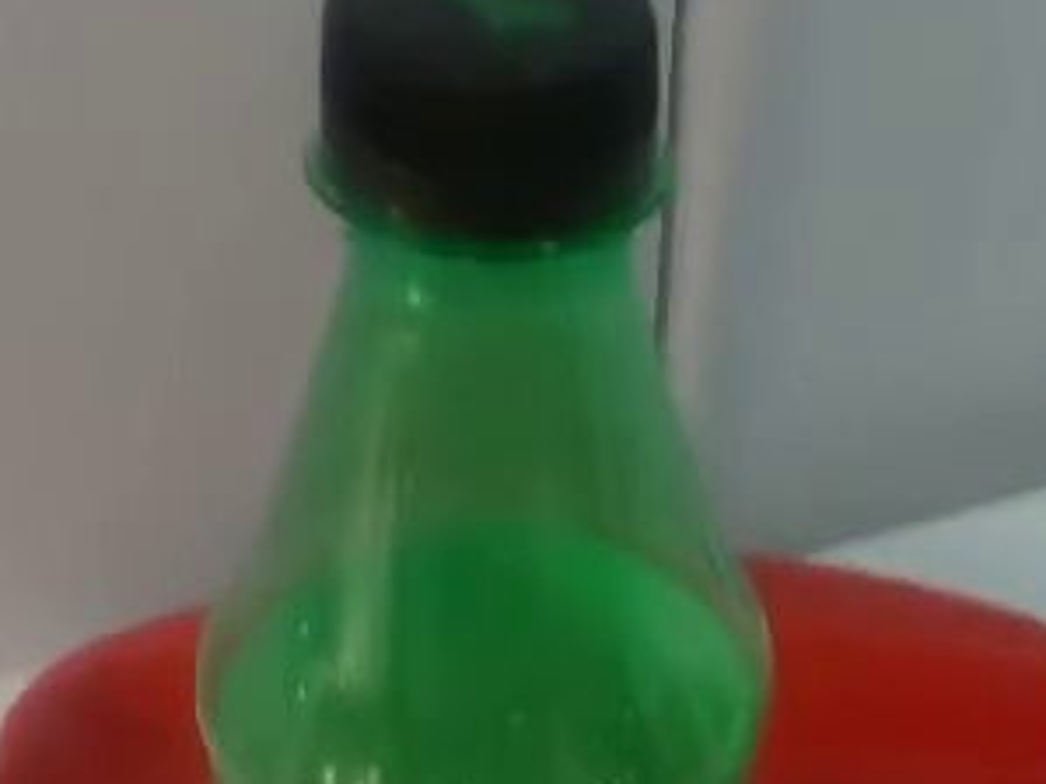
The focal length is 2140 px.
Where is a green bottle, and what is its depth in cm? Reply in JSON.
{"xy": [484, 649], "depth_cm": 21.0}
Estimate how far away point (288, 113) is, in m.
0.395
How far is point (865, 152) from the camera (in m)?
0.467
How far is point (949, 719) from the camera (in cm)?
44.0
